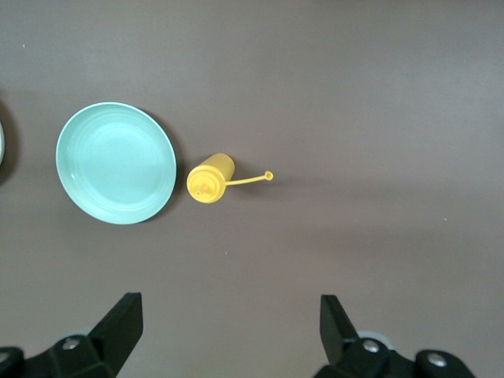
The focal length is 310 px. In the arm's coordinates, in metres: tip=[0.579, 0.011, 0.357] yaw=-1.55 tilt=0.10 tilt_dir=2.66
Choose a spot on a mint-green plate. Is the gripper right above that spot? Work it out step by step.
Mint-green plate: at (116, 164)
Going straight down, the gripper lands at: (255, 182)
Error right in the picture: about -0.235 m
Error up in the picture: about 0.032 m
Picture right, in the arm's axes = (cos(yaw), sin(yaw)) = (cos(-1.55), sin(-1.55)) = (0.021, -1.000)
Picture up, in the arm's axes = (-sin(yaw), cos(yaw)) = (1.000, 0.021)
Move = error right * picture right + error up * picture up = -0.235 * (0.021, -1.000) + 0.032 * (1.000, 0.021) = (0.027, 0.236) m
Target = tip + move = (0.579, 0.011) + (0.027, 0.236) = (0.606, 0.247) m
Length of the move = sqrt(0.027^2 + 0.236^2) = 0.238 m
Lined up (within 0.02 m)? 0.238 >= 0.02, so no
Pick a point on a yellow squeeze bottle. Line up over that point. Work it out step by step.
Yellow squeeze bottle: at (209, 179)
Going straight down, the gripper lands at: (255, 182)
Error right in the picture: about -0.050 m
Error up in the picture: about 0.032 m
Picture right, in the arm's axes = (cos(yaw), sin(yaw)) = (cos(-1.55), sin(-1.55)) = (0.021, -1.000)
Picture up, in the arm's axes = (-sin(yaw), cos(yaw)) = (1.000, 0.021)
Move = error right * picture right + error up * picture up = -0.050 * (0.021, -1.000) + 0.032 * (1.000, 0.021) = (0.031, 0.051) m
Target = tip + move = (0.579, 0.011) + (0.031, 0.051) = (0.610, 0.062) m
Length of the move = sqrt(0.031^2 + 0.051^2) = 0.060 m
Lined up before the move (within 0.02 m)? 0.060 >= 0.02, so no
